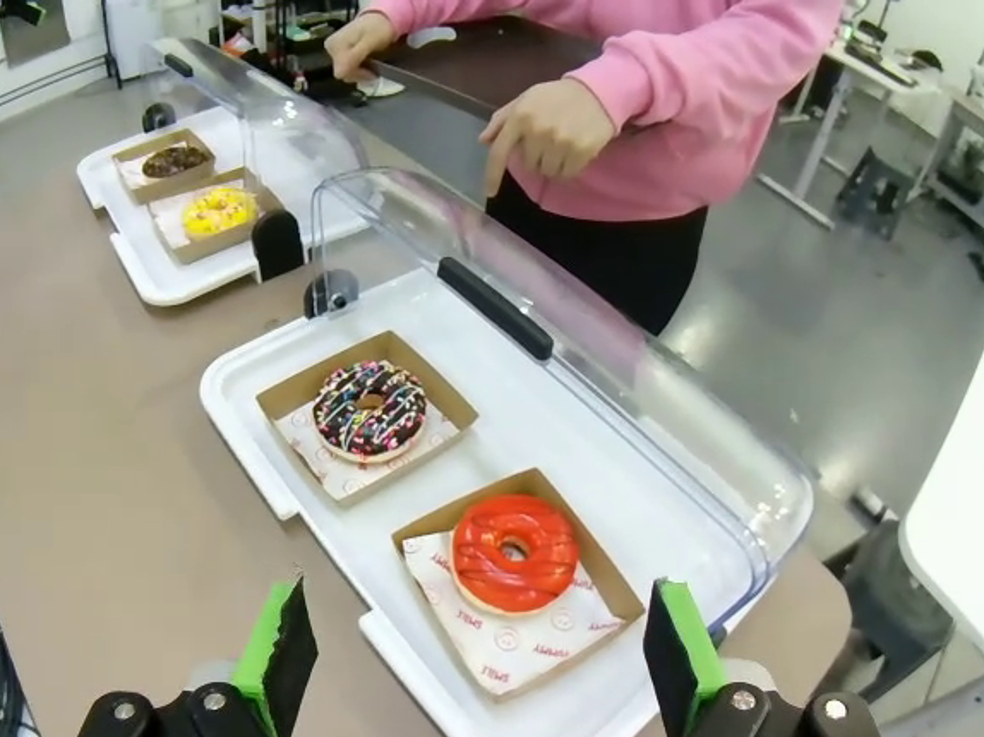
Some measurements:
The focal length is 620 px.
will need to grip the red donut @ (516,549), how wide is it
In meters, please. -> Roughly 0.09 meters.
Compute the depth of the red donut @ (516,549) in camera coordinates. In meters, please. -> The depth is 0.45 meters.
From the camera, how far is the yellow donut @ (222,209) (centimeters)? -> It's 67 centimeters away.
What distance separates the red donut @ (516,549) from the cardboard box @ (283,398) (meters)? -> That's roughly 0.24 meters.
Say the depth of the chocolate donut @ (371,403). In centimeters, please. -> About 51 centimeters.
